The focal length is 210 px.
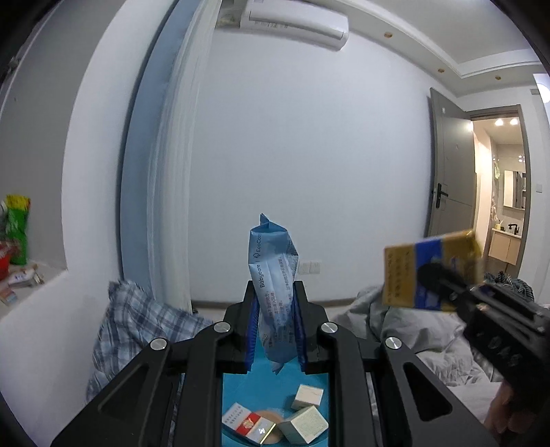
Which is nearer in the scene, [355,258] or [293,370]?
[293,370]

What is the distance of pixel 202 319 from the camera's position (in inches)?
21.24

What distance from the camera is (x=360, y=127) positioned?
4.377 ft

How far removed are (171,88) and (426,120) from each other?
2.094 metres

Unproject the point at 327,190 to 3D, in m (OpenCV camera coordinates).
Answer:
(0.356, -0.281, 1.388)

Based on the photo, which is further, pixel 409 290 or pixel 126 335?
pixel 126 335

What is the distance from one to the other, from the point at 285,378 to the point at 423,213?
186.8 cm

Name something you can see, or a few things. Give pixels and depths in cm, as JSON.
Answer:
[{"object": "plaid pillow", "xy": [144, 319], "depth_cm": 40.3}, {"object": "blue Babycare wipes packet", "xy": [273, 292], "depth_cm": 10.2}]

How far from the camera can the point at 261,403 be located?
333 millimetres

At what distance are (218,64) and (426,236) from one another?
227.0cm

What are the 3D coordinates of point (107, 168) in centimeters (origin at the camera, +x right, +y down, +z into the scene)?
(-57.7, -22.0, 53.8)

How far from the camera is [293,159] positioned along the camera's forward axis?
130.4 cm

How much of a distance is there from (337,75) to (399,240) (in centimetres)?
143.7

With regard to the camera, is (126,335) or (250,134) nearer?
(126,335)

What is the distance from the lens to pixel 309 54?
3.760ft

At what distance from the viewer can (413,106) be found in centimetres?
137.2

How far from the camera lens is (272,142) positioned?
1.257 meters

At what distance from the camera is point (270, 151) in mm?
1268
